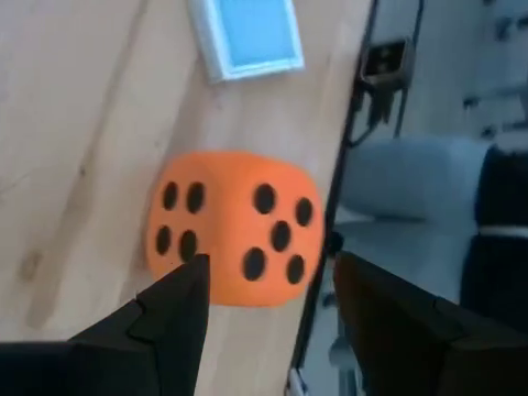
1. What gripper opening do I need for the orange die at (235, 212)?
That'd be about 10.2 centimetres.
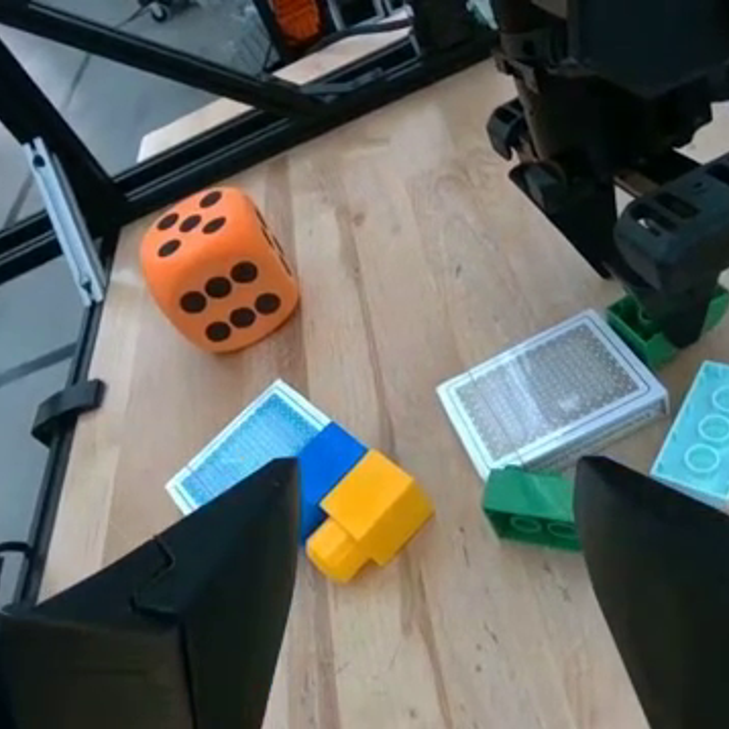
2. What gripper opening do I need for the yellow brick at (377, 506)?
That'd be about 4.1 centimetres.
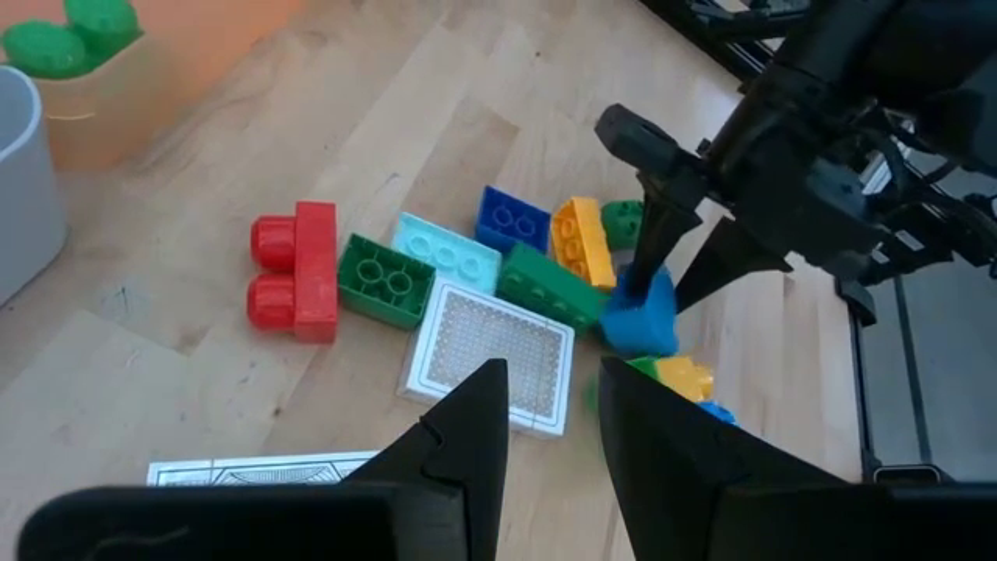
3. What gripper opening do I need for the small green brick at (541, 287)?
That'd be about 3.0 centimetres.
